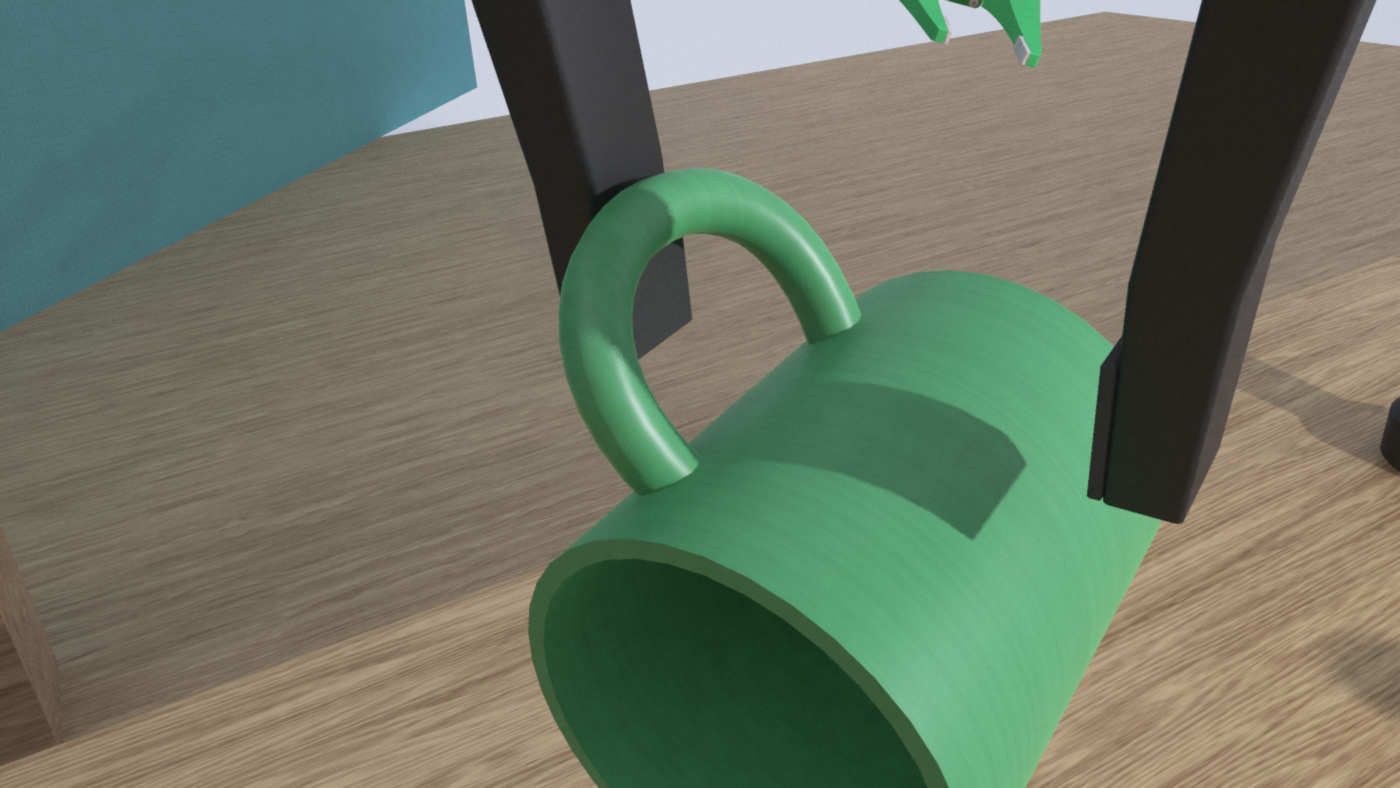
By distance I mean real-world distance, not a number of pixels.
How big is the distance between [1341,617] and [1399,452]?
0.159m

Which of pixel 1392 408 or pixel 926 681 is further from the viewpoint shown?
pixel 1392 408

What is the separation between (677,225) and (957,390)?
4.7 centimetres

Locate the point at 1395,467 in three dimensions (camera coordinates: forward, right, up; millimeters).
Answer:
(638, 408, -43)

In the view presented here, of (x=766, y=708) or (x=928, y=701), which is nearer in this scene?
(x=928, y=701)

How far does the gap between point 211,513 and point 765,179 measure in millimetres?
2092

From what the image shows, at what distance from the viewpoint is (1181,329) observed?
0.377 feet

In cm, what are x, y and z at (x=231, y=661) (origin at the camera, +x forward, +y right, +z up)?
(149.1, -64.3, -36.7)

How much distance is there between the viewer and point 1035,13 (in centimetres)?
53.5

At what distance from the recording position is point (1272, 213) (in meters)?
0.104

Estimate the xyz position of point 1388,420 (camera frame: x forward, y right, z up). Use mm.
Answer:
(645, 409, -16)

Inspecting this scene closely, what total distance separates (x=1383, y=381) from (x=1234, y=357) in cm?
74.1

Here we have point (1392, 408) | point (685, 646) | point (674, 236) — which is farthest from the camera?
point (1392, 408)

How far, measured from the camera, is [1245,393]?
0.736 metres

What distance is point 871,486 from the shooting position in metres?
0.139

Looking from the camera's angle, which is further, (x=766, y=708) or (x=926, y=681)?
(x=766, y=708)

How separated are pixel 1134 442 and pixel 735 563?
4.8cm

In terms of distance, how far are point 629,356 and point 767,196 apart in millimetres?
42

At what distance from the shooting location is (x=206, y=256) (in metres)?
3.062

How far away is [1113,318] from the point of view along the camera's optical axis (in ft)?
7.668

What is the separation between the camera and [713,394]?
2.125 m

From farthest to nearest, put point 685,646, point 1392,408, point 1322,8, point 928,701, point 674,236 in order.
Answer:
point 1392,408 → point 685,646 → point 674,236 → point 928,701 → point 1322,8

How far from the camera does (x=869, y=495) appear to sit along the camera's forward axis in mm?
138
